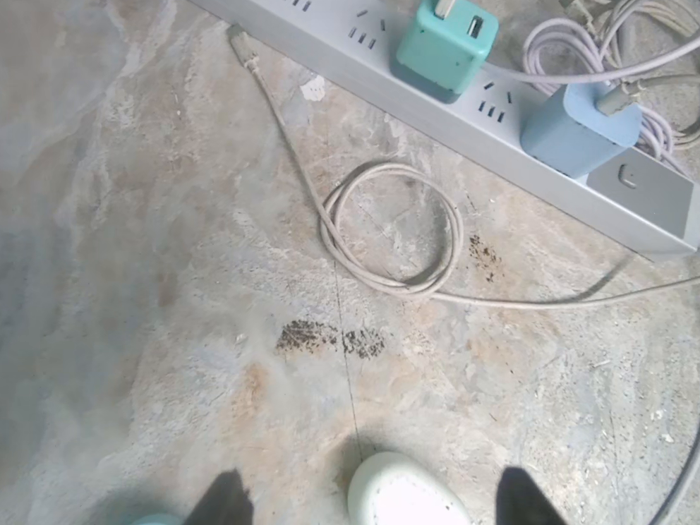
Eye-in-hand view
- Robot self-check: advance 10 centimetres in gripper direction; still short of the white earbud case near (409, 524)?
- No
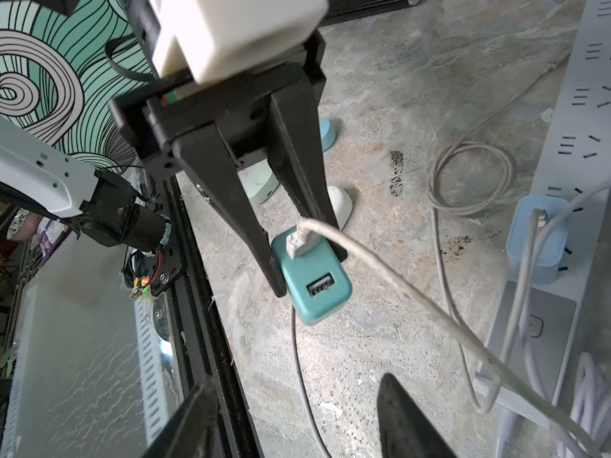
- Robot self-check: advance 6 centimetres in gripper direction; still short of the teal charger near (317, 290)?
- No
